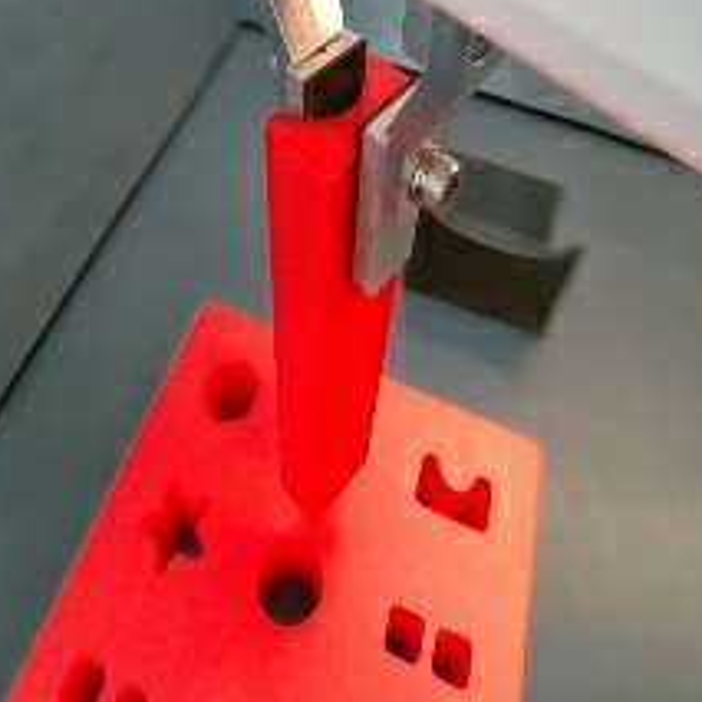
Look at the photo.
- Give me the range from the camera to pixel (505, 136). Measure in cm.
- Around 54.3 cm.
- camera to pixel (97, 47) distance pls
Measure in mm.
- Around 419 mm.
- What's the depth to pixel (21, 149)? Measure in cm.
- Around 36.4 cm.
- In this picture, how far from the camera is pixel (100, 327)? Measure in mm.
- Around 388 mm.
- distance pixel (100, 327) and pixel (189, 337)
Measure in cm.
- Around 10.5 cm.
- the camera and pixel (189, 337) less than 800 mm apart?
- Yes.
